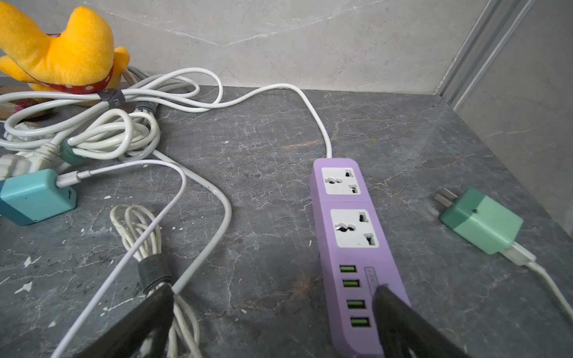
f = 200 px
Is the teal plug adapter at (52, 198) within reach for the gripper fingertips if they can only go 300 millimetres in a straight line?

Yes.

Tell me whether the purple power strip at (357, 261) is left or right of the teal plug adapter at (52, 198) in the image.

Right.

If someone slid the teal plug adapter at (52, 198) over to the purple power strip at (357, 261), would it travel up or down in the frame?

Down.

